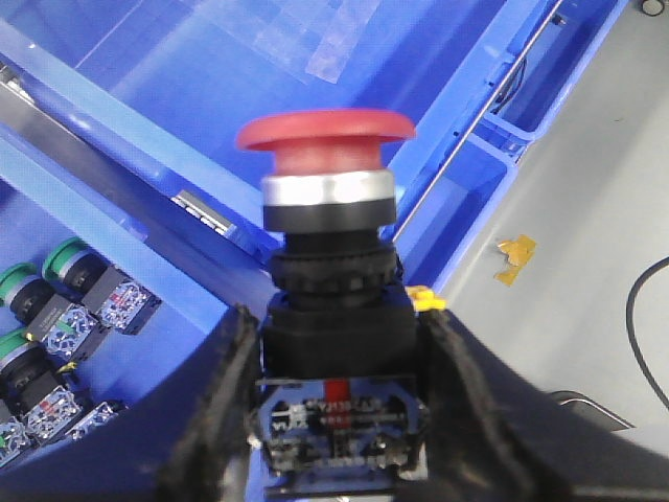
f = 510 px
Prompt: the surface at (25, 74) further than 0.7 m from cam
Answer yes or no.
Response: no

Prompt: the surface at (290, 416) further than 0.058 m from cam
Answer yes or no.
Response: yes

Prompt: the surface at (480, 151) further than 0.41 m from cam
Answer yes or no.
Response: yes

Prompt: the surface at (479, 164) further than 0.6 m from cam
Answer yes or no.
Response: yes

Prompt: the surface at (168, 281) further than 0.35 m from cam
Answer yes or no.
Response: no

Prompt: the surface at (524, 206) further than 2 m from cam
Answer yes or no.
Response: no

